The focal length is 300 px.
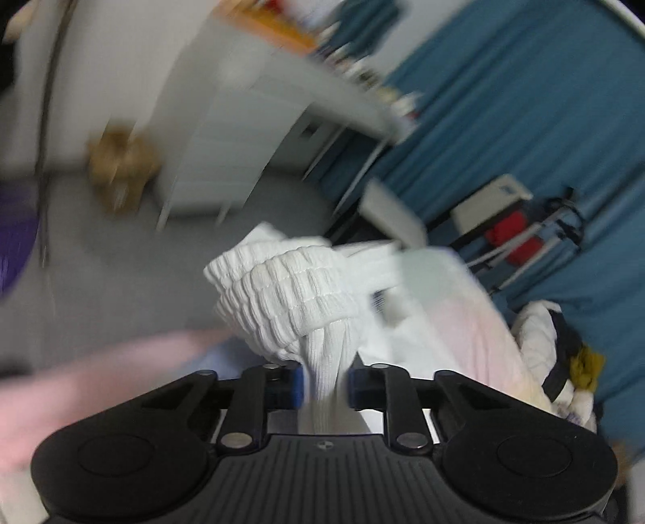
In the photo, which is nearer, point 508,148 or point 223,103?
point 223,103

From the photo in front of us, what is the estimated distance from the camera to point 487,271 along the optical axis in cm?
147.9

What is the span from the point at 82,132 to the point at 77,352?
836 millimetres

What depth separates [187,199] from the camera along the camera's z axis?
3.357 ft

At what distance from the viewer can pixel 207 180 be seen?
39.81 inches

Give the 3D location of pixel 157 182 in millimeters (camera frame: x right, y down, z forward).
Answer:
(-632, -380, 1001)

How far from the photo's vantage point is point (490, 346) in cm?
51.8

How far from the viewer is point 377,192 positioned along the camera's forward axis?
1426mm

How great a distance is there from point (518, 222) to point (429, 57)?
3.677ft

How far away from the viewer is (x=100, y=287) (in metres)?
0.808

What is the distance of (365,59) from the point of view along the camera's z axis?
1209mm

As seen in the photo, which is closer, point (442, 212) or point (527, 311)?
point (527, 311)

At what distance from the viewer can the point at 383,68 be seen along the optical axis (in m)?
1.416

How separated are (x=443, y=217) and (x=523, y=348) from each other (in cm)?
78.9

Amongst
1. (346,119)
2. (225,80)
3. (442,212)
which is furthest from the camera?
(442,212)

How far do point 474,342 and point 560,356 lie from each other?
1037mm

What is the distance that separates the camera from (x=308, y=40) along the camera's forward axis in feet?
2.491

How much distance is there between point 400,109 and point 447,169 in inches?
17.09

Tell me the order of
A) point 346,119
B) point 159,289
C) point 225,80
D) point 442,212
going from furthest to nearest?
point 442,212, point 346,119, point 159,289, point 225,80

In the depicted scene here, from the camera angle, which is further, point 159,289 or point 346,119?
point 346,119

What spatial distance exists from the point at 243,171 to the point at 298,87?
393 millimetres

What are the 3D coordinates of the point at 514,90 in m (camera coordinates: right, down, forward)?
(1.067, -1.052, 1.171)

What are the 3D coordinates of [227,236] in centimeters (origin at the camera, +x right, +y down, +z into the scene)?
(-41.6, -19.8, 129.5)
